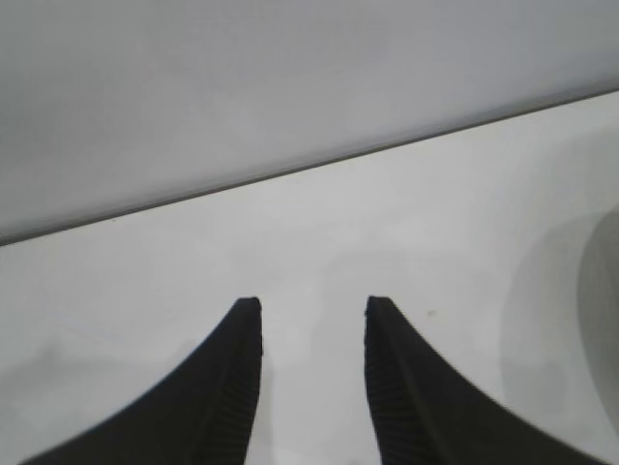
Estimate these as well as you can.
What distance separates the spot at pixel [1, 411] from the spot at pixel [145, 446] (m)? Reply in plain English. The distance of the spot at pixel [1, 411] from the spot at pixel [145, 446] is about 0.190 meters.
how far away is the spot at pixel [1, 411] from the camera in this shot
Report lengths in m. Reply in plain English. The camera sees the spot at pixel [1, 411] at a depth of 0.211 meters.
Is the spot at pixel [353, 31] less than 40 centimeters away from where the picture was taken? yes
